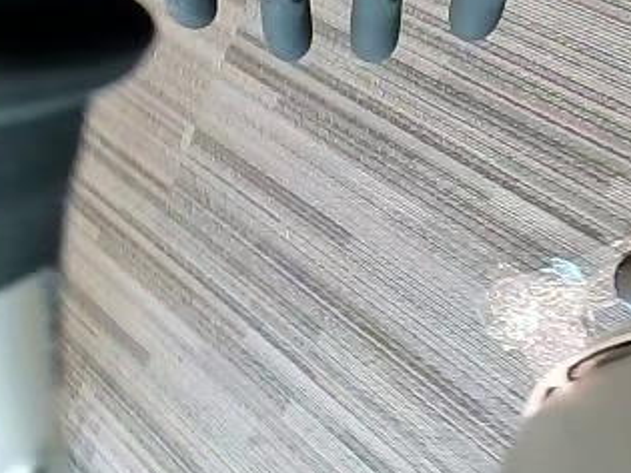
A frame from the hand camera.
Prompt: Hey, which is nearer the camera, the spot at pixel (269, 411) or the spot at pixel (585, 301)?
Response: The spot at pixel (585, 301).

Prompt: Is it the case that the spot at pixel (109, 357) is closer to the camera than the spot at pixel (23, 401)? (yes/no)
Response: No.

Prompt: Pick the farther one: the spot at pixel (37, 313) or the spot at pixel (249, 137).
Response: The spot at pixel (249, 137).

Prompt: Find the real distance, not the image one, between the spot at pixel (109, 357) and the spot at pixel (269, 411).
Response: 31.1 centimetres.

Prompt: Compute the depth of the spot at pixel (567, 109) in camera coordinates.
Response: 57.7 centimetres.

